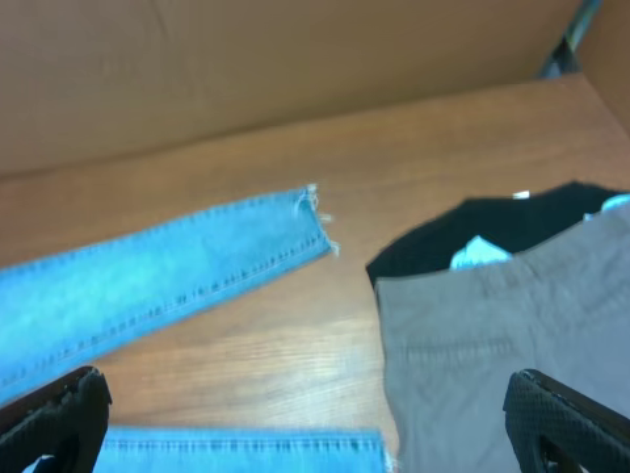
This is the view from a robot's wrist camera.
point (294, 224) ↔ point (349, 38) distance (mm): 287
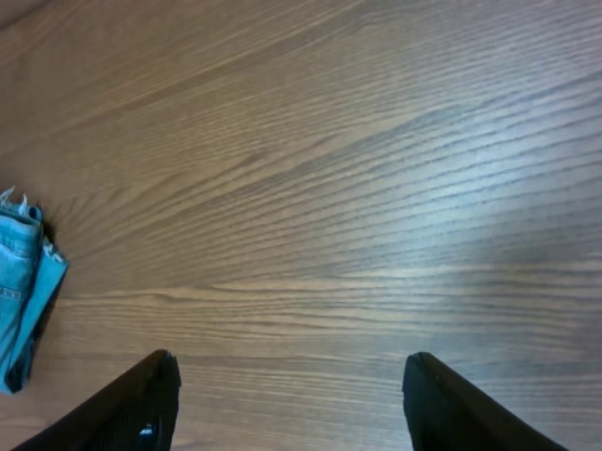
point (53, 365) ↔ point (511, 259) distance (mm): 554
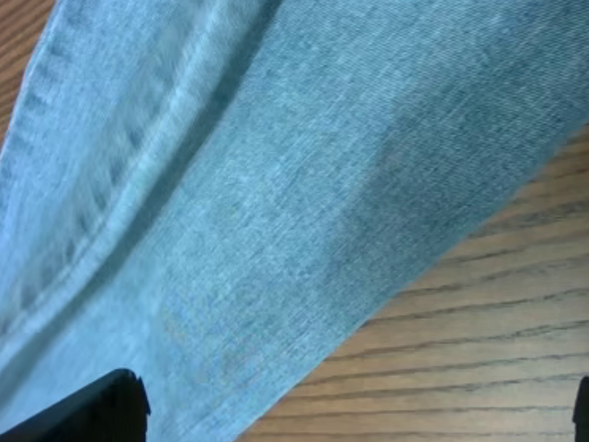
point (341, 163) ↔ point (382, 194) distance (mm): 17
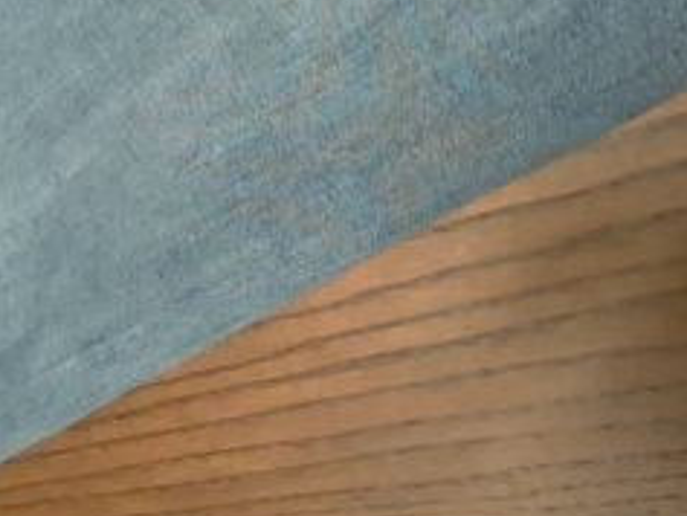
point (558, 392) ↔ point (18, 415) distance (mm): 174
